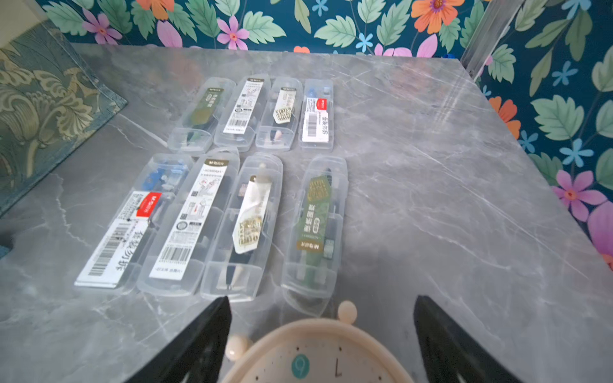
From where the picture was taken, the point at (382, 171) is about 243 millimetres away.
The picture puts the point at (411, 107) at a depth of 316 millimetres.
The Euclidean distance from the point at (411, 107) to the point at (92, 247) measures 392 millimetres.
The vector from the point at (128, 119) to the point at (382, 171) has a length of 333 millimetres.
